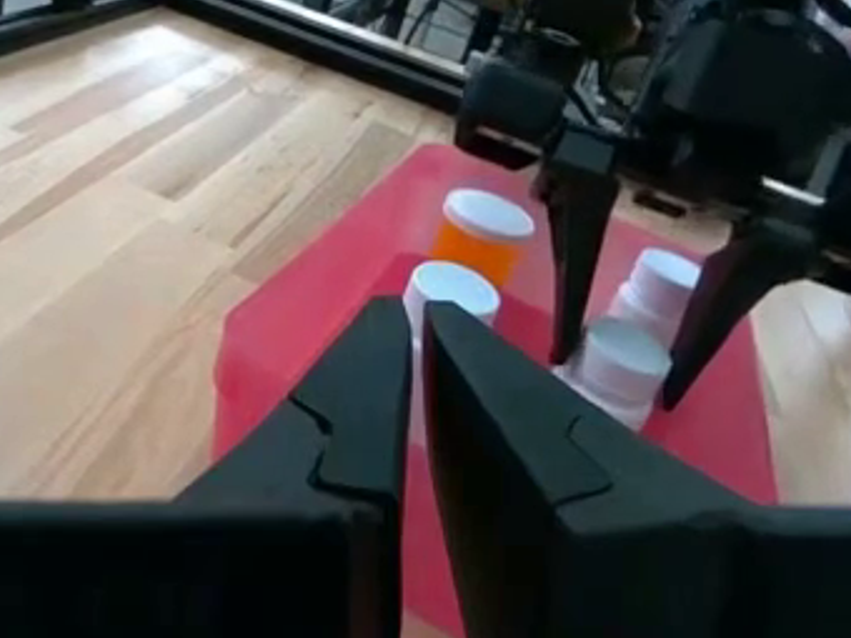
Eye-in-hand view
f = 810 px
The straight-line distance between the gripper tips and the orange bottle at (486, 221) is 28.2cm.
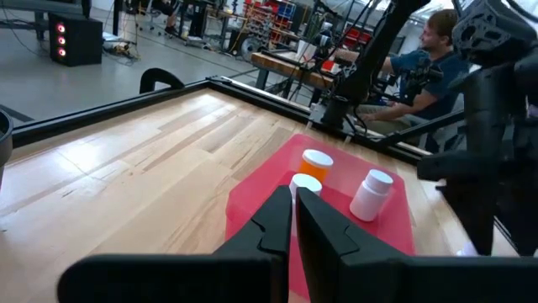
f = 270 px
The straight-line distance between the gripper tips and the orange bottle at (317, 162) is 28.1cm.
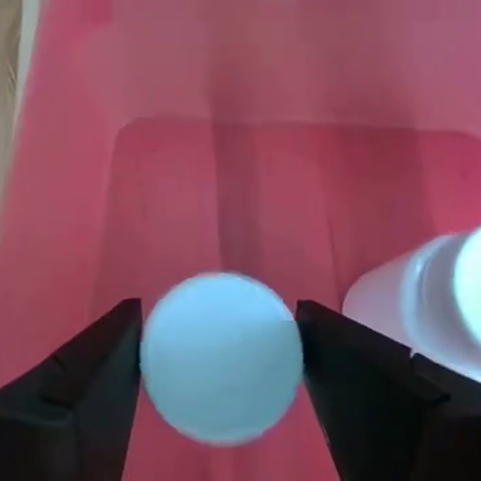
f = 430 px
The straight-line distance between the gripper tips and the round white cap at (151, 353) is 2.4cm.
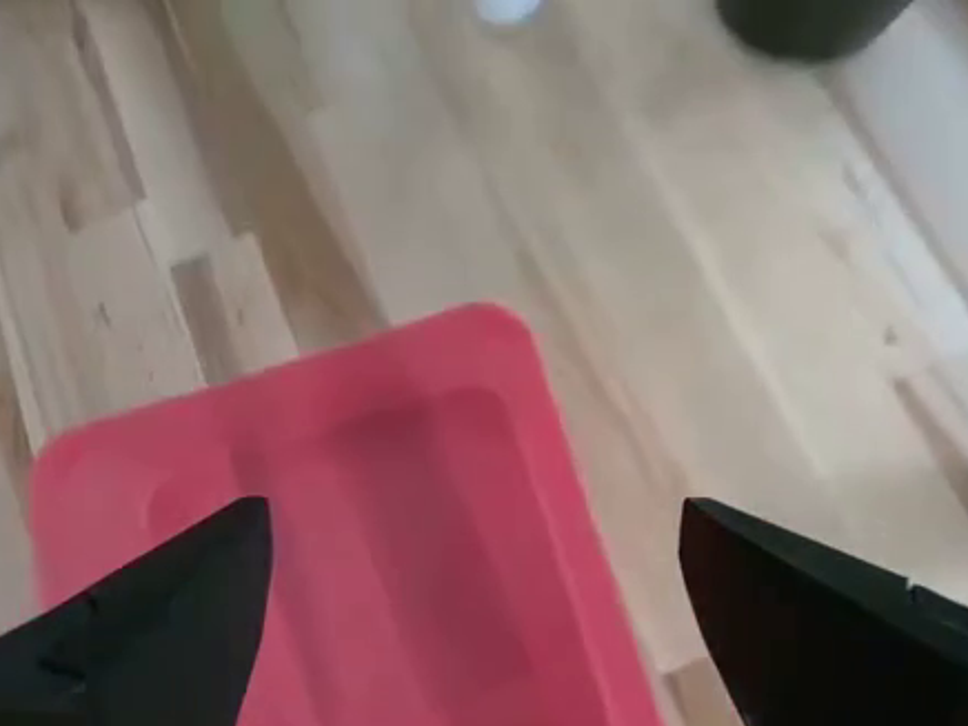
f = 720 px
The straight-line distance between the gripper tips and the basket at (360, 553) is 20.0cm.
